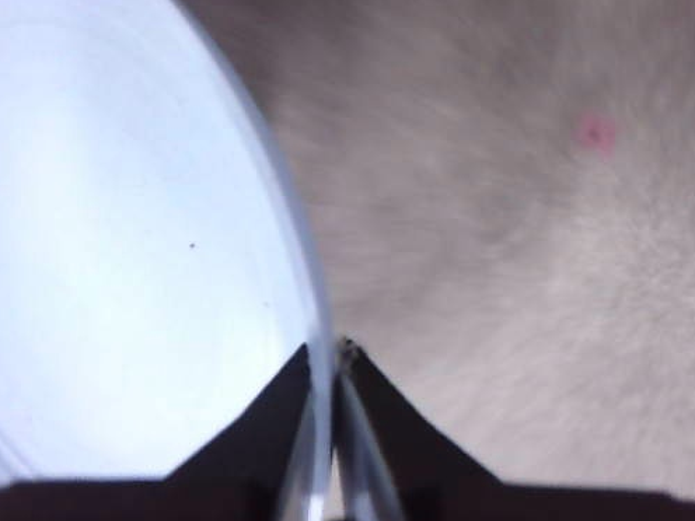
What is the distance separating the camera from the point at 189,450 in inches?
6.91

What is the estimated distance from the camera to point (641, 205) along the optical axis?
187 millimetres

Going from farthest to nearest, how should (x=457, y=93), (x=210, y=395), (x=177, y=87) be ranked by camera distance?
(x=457, y=93) > (x=210, y=395) > (x=177, y=87)

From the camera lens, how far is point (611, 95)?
18.0cm

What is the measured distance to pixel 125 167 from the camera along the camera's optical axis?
16.4cm

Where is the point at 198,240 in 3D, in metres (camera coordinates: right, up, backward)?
(-0.039, 0.005, -0.163)

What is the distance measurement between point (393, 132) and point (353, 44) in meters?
0.030

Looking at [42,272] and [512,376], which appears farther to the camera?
[512,376]

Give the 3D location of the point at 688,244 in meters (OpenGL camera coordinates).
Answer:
(0.099, 0.005, -0.186)

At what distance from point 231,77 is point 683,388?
0.164 metres

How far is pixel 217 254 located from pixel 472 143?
0.087m

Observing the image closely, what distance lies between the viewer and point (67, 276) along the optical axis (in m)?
0.182

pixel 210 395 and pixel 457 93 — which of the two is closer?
pixel 210 395

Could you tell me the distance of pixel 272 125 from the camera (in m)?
0.216

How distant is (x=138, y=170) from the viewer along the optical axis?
0.163 metres

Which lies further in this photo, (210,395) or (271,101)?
(271,101)

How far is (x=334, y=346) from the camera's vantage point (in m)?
0.130

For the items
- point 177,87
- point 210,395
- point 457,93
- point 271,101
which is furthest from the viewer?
point 271,101

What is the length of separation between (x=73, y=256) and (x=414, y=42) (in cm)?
11.9

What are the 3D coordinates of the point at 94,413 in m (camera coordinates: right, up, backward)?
(-0.075, -0.046, -0.189)

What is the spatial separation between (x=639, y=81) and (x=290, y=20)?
0.349 ft

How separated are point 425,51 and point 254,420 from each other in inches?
5.32

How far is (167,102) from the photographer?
6.02 inches
